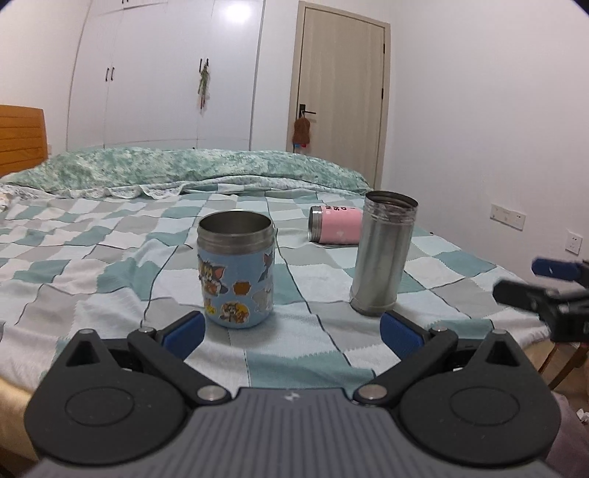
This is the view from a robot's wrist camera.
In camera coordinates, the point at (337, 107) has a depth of 217cm.
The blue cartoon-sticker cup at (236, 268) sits 25cm from the camera.
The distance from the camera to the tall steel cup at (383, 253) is 30cm.
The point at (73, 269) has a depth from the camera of 33cm.
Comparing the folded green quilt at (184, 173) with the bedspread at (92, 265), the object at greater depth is the folded green quilt.
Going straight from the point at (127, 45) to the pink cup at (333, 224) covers 247cm.
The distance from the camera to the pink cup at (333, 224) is 56cm.
